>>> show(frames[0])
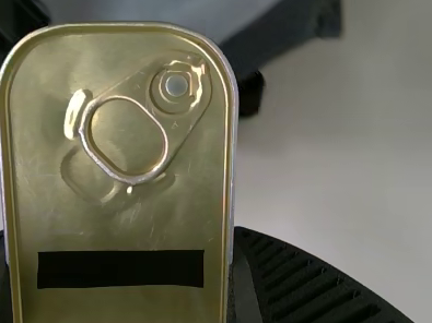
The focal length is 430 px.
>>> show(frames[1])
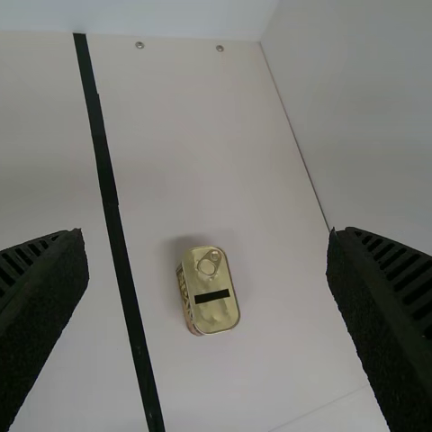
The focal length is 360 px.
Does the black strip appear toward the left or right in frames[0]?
left
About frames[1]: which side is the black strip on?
left
